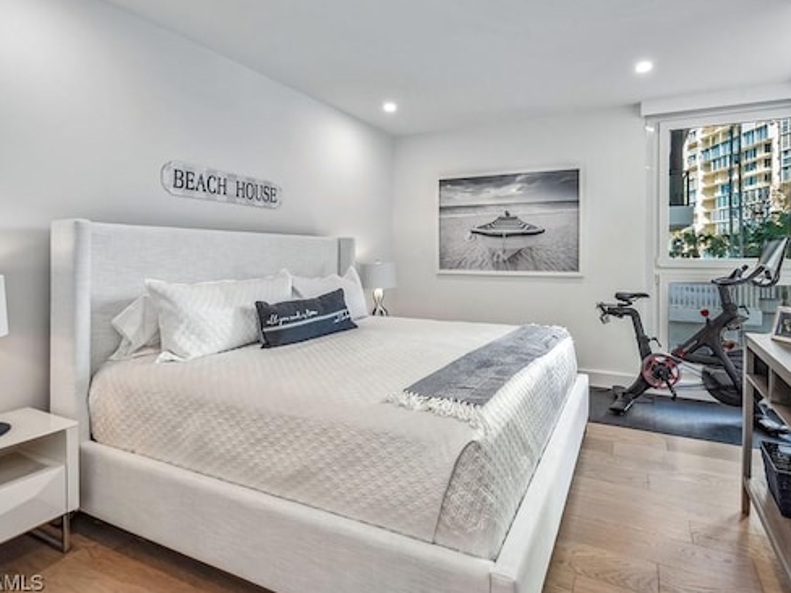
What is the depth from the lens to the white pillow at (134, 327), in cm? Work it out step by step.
Edges: (140, 295), (140, 355)
Actual span across the line of sight ≈ 30.1 cm
Span in the image = 355 - 295 = 60 px
Focal length ≈ 440 px
Distance = focal length × actual span / span in the image = 440 × 30.1 / 60 = 220.7 cm
